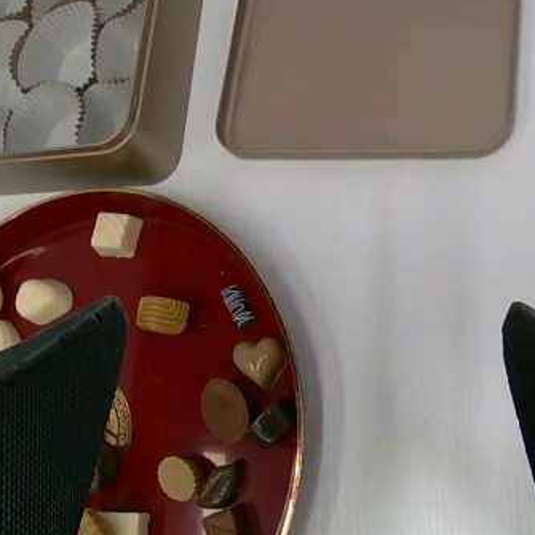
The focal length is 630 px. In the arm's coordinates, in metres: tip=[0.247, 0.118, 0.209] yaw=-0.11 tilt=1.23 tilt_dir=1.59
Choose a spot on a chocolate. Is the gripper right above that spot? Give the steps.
Chocolate: pixel (222, 484)
Where the gripper would land: (441, 399)
Gap right in the picture ≈ -0.115 m
Gap up in the picture ≈ -0.043 m
Picture right, in the arm's axes = (cos(yaw), sin(yaw)) = (cos(-0.11), sin(-0.11)) = (0.994, -0.110)
Picture up, in the arm's axes = (-sin(yaw), cos(yaw)) = (0.110, 0.994)
Move = gap right * picture right + gap up * picture up = -0.115 * (0.994, -0.110) + (-0.043) * (0.110, 0.994) = (-0.119, -0.030) m
New position = tip + move = (0.247, 0.118) + (-0.119, -0.030) = (0.128, 0.088) m
Length of the move = sqrt((-0.119)^2 + (-0.030)^2) = 0.123 m
Lined up (within 0.02 m)? 0.123 >= 0.02, so no
